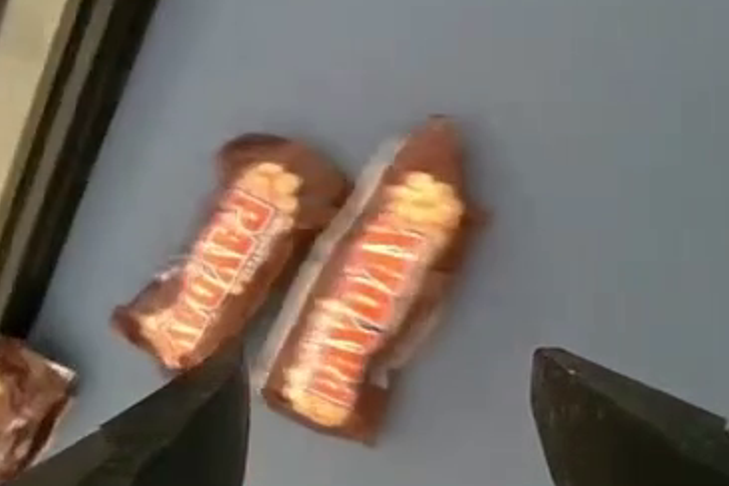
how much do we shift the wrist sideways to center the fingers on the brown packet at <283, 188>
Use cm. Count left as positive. +2.5
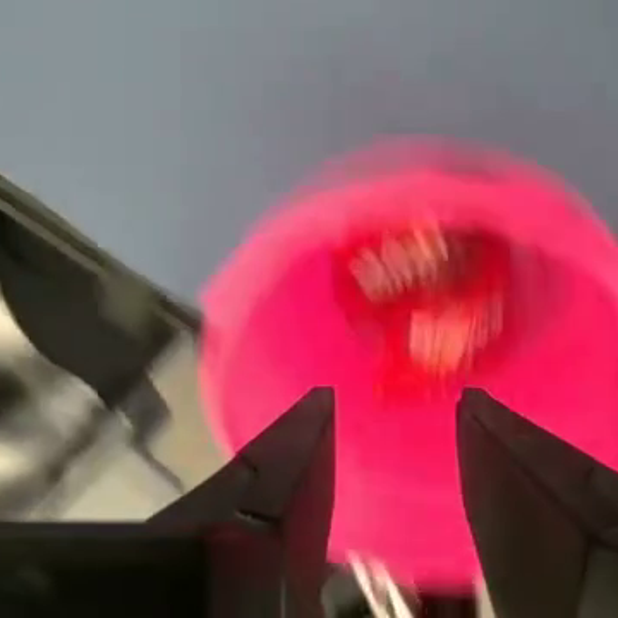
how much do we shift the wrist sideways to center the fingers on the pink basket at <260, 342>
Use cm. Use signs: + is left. +4.2
